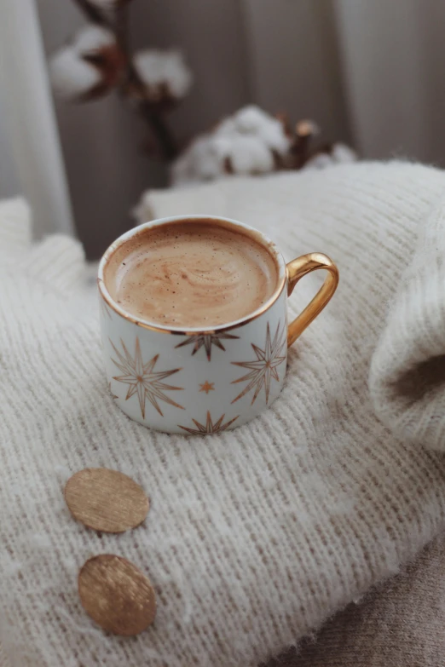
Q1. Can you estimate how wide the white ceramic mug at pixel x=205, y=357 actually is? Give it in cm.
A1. Maybe 9.5 centimetres.

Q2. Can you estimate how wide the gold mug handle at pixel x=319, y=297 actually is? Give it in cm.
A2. Maybe 2.1 centimetres.

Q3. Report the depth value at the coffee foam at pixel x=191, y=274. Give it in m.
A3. Close to 0.447 metres.

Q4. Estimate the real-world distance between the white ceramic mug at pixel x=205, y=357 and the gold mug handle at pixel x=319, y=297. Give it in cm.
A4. I get 7.1 centimetres.

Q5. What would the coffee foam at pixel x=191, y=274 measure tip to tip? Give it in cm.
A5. About 7.7 centimetres.

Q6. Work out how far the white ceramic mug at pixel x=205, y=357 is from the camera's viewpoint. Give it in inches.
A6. It's about 16.3 inches away.

